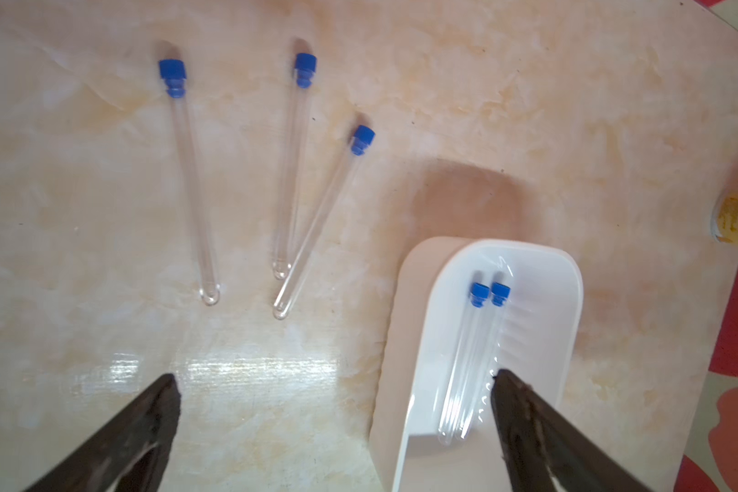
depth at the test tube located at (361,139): 24.6 cm.
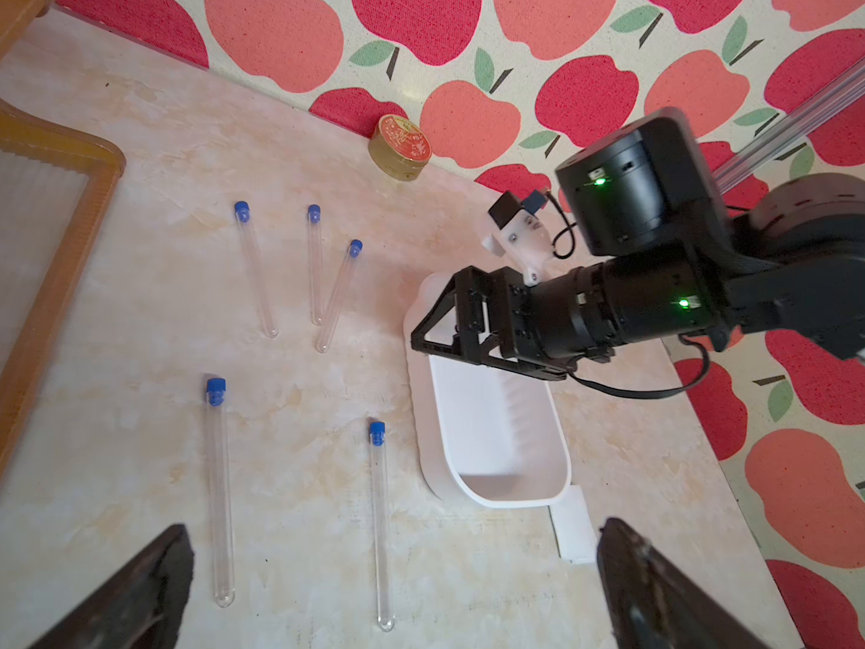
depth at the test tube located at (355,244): 51.2 cm.
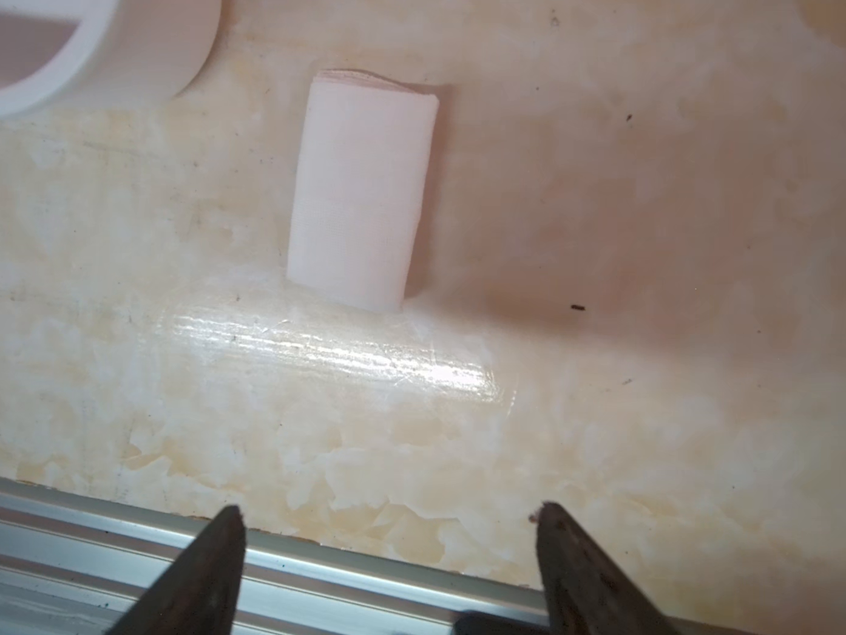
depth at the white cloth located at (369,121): 15.3 cm.
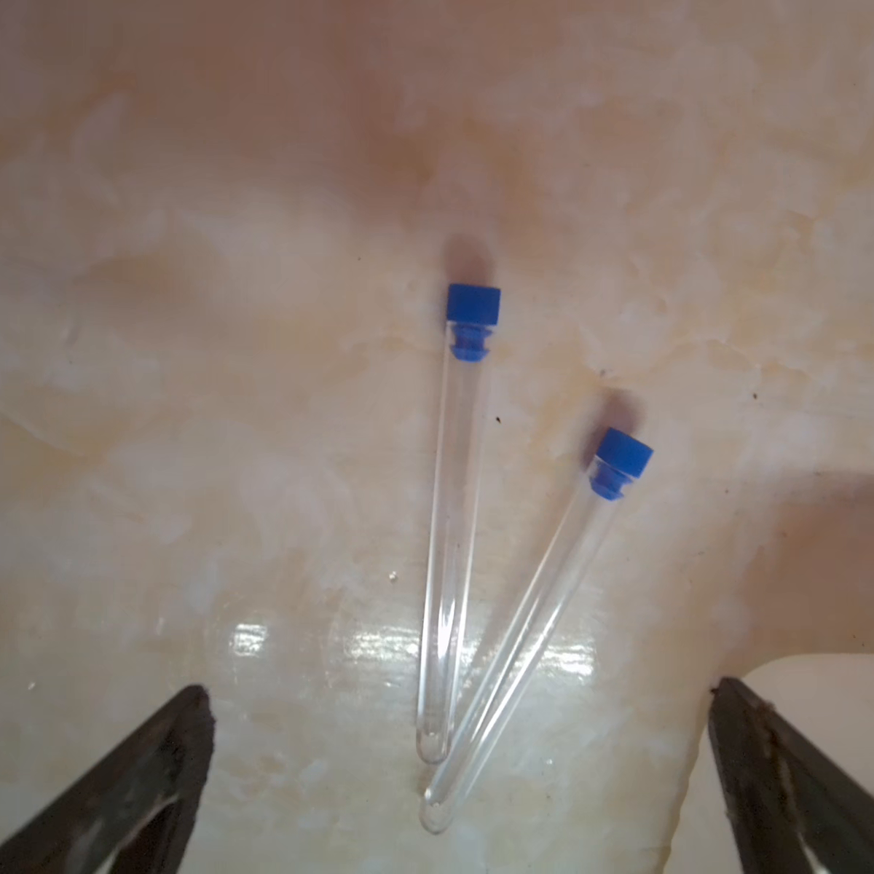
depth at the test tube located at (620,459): 15.6 cm.
